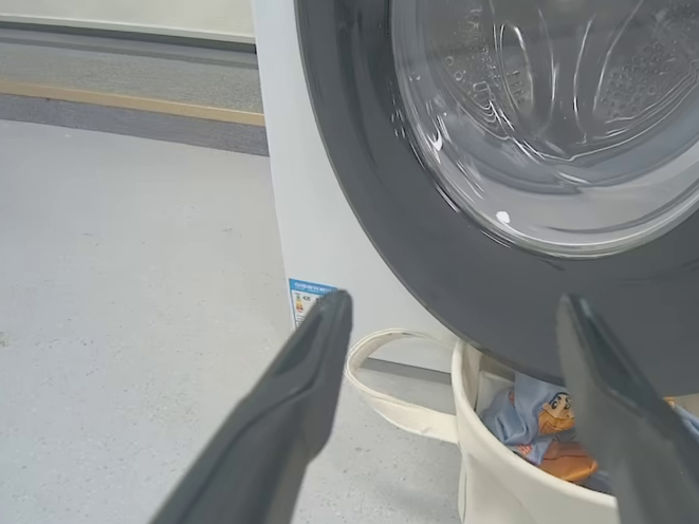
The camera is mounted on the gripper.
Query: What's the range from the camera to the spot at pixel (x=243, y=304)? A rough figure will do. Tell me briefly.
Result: Roughly 98cm from the viewpoint.
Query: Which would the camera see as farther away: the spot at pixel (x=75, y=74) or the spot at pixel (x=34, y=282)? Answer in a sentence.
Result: The spot at pixel (x=75, y=74) is the farther one.
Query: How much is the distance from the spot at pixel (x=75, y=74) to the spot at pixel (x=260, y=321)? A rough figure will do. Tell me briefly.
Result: Close to 126cm.
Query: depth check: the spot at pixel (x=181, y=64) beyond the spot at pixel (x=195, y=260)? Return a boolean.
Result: true
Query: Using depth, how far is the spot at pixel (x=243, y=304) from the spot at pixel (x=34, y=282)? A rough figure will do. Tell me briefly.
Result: Just about 39cm.
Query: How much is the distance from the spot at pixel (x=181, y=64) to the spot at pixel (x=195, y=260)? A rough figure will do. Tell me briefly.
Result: Around 97cm, point to point.
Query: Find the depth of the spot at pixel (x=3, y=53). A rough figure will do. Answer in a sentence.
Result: I'd estimate 197cm.
